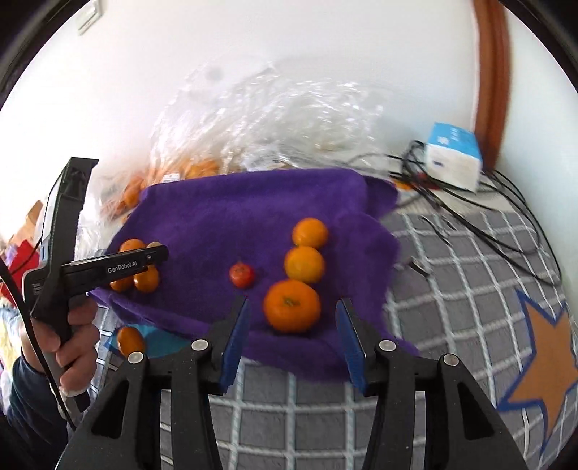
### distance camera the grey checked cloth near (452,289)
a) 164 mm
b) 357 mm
a) 164 mm

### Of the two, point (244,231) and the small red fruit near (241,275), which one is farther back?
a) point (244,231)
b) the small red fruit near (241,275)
a) point (244,231)

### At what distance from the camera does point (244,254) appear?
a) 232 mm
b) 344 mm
a) 232 mm

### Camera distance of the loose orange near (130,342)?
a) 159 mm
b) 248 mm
a) 159 mm

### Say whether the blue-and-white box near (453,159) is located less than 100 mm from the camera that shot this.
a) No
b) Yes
a) No

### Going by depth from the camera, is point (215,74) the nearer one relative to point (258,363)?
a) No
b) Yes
a) No

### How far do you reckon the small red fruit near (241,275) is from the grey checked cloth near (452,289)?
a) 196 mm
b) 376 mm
a) 196 mm

